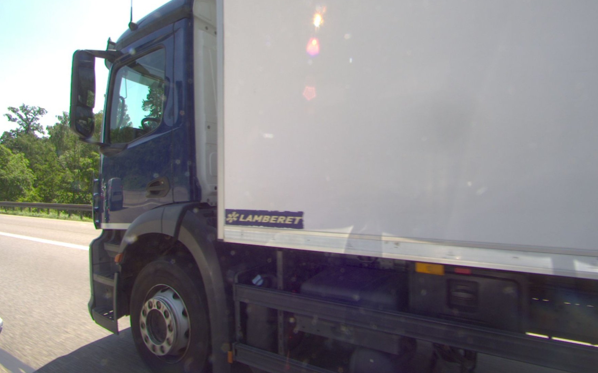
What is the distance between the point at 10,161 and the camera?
53.4 m

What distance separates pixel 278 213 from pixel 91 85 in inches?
78.2

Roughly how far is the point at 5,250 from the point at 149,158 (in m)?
8.47

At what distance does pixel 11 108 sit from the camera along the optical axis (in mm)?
69975

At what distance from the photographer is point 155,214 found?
2700 millimetres

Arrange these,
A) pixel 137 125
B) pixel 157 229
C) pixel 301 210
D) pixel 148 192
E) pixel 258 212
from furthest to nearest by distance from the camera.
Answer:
pixel 137 125
pixel 148 192
pixel 157 229
pixel 258 212
pixel 301 210

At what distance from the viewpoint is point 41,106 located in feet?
241

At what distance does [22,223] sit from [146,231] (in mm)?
16938

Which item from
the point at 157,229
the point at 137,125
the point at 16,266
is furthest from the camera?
the point at 16,266

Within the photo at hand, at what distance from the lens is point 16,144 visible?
2660 inches

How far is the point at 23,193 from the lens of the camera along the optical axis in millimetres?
43727

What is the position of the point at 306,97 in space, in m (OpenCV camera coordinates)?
(0.04, -0.43, 1.70)

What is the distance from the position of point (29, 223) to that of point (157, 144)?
16.9 metres

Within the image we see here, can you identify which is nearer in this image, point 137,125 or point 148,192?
point 148,192

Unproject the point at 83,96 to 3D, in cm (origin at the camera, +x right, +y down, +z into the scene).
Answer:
(-171, -68, 265)

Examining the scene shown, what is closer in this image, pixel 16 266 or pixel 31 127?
pixel 16 266

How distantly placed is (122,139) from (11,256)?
7.04 m

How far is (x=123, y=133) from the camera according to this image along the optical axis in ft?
9.83

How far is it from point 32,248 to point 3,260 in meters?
1.61

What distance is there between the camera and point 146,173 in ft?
9.00

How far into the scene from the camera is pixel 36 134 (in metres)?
63.9

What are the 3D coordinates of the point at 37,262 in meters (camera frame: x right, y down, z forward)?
(-5.40, 1.52, 6.87)

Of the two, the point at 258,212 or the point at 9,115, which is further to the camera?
the point at 9,115
